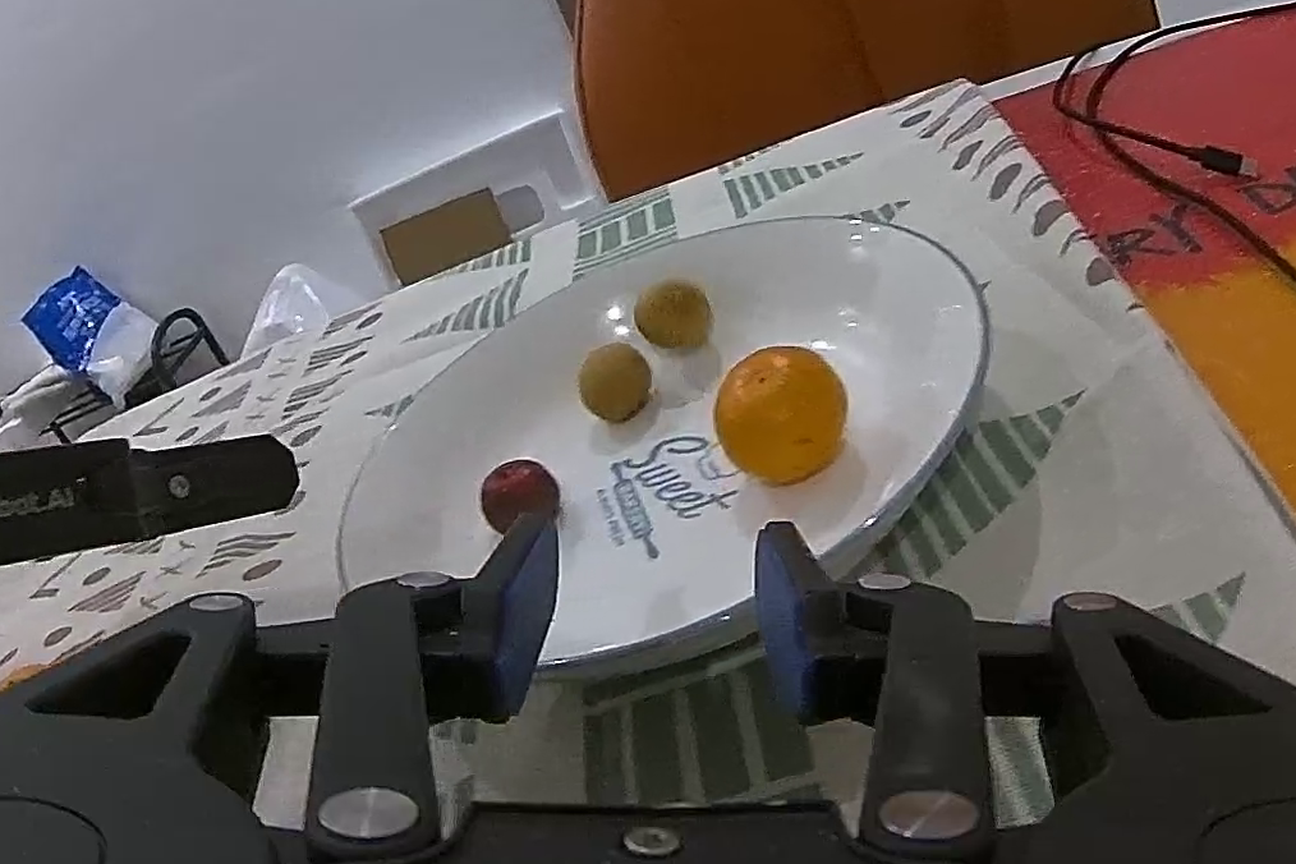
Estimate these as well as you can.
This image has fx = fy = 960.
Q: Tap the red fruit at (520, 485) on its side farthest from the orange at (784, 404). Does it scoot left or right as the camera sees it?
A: Right.
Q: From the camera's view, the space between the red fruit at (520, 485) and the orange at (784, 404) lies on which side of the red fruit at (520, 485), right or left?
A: Right.
